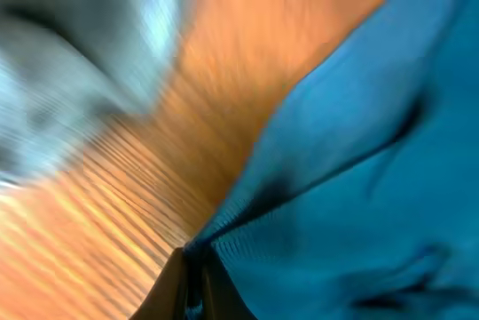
Operator: The blue cloth located at [341, 232] within 5 centimetres of the fingers' ends?
[A] Yes [B] No
Robot: B
